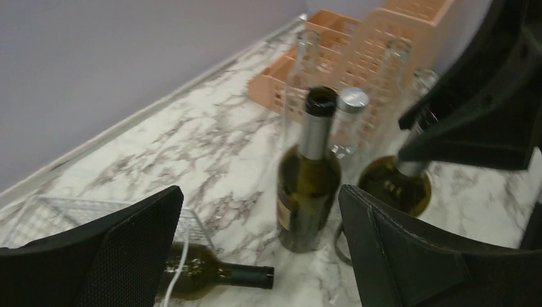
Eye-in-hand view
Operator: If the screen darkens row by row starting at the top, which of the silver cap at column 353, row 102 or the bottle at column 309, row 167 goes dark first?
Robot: the silver cap
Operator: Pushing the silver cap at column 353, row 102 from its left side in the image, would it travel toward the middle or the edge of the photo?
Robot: the edge
